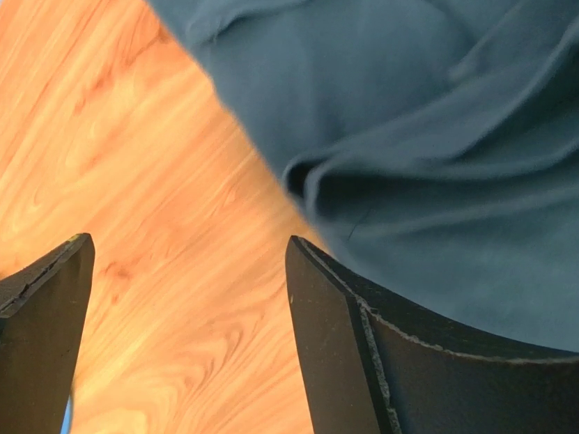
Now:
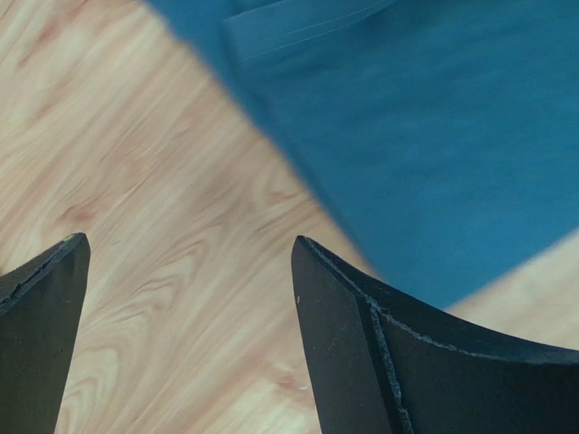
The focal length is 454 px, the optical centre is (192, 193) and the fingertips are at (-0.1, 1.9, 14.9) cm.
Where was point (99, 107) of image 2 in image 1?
[145, 165]
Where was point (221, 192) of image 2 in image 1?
[260, 279]
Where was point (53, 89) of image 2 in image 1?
[105, 140]
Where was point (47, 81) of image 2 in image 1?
[99, 131]
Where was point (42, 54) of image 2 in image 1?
[96, 103]
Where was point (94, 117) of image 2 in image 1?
[140, 175]
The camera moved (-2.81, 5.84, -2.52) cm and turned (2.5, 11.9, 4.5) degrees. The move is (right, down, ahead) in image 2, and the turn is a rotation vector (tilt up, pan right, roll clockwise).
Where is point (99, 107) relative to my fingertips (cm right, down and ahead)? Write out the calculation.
Match in image 1: (145, 165)
Lens distortion: small
With the camera's turn undone = (145, 165) rotated by (-2.5, -11.9, -4.5) degrees = (45, 192)
Disparity in y = 192 - 107 = 85 px
Pixels from centre = 192 - 193 = -1 px
Depth = (focal length * move down - pixels from centre * move ahead) / disparity = (454 * 5.84 - (-1) * (-2.52)) / 85 = (2651.36 - 2.52) / 85 = 2648.84 / 85 = 31.2 cm
Right of the camera = (x - centre x) * depth / focal length = (99 - 192) * 31.2 / 454 = -6.4 cm
Down from the camera = (y - centre y) * depth / focal length = (107 - 193) * 31.2 / 454 = -5.9 cm
From the fingertips = (right, down, depth) - fingertips = (-6.4, -5.9, 31.2) - (-0.1, 1.9, 14.9) = (-6.3, -7.8, 16.3) cm
Is that point where the fingertips would close? no
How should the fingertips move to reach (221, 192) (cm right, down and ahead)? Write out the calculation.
Match in image 1: (260, 279)
Lens distortion: small
With the camera's turn undone = (260, 279) rotated by (-2.5, -11.9, -4.5) degrees = (173, 297)
Disparity in y = 297 - 192 = 105 px
Pixels from centre = 297 - 193 = 104 px
Depth = (focal length * move down - pixels from centre * move ahead) / disparity = (454 * 5.84 - 104 * (-2.52)) / 105 = (2651.36 - (-262.08)) / 105 = 2913.44 / 105 = 27.7 cm
Right of the camera = (x - centre x) * depth / focal length = (221 - 192) * 27.7 / 454 = 1.8 cm
Down from the camera = (y - centre y) * depth / focal length = (192 - 193) * 27.7 / 454 = -0.1 cm
From the fingertips = (right, down, depth) - fingertips = (1.8, -0.1, 27.7) - (-0.1, 1.9, 14.9) = (1.9, -2.0, 12.8) cm
Is that point where the fingertips would close? no
